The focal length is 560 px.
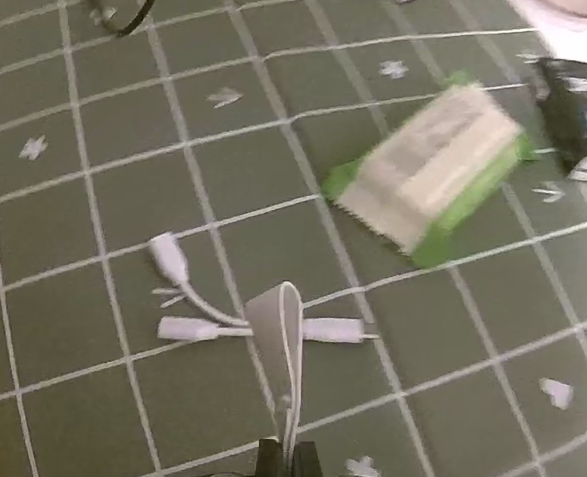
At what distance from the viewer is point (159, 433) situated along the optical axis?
207 millimetres

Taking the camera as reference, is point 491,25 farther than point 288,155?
Yes

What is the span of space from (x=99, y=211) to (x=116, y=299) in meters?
0.04

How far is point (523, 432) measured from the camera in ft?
0.71

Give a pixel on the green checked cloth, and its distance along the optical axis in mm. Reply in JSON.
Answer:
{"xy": [111, 155], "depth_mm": 266}

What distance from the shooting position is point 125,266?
9.42 inches

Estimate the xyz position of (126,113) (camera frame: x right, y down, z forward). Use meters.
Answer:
(-0.085, -0.066, 0.279)

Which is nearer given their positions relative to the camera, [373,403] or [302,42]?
[373,403]

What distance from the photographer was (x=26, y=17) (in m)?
0.32

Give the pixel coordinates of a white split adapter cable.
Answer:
(218, 322)

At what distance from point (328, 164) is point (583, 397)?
0.16 meters

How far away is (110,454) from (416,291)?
0.475ft

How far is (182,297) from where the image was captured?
23.4 cm

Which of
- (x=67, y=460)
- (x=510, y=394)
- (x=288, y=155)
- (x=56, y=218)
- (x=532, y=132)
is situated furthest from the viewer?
(x=532, y=132)

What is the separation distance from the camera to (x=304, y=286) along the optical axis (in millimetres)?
241

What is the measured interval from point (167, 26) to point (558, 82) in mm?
224

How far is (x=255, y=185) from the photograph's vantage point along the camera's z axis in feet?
0.86

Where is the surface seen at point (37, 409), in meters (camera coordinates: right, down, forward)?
(-0.104, 0.067, 0.206)

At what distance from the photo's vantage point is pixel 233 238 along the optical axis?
0.25 m

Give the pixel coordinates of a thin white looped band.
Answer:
(282, 344)
